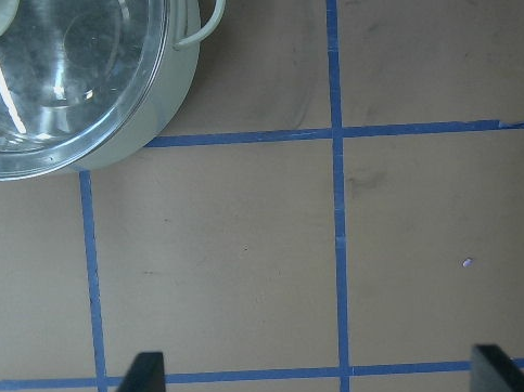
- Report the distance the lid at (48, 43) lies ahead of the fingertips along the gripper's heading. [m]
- 0.206 m
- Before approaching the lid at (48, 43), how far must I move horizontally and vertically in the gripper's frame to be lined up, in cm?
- Left 17.4 cm, up 13.1 cm
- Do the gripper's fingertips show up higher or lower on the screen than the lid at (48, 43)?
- Lower
